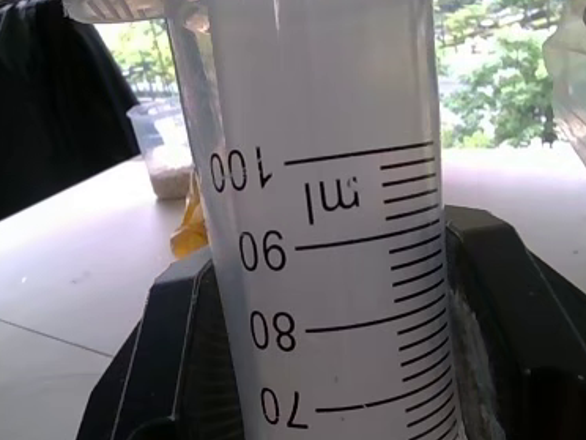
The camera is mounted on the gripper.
From the camera, how far is pixel (290, 401)? Roughly is fine.

0.08 m or so.

Find the depth of pixel (248, 142). Roughly is fine.

Around 0.08 m.

Checking: how far is pixel (144, 376) from my camera right now? Roughly is fine.

0.07 m, roughly.

What's the distance to pixel (251, 178) from the camera position? Roughly is fine.

The camera is 0.08 m from pixel (251, 178).

How far from the camera would you say pixel (328, 354) is? Roughly is fine.

0.08 m.

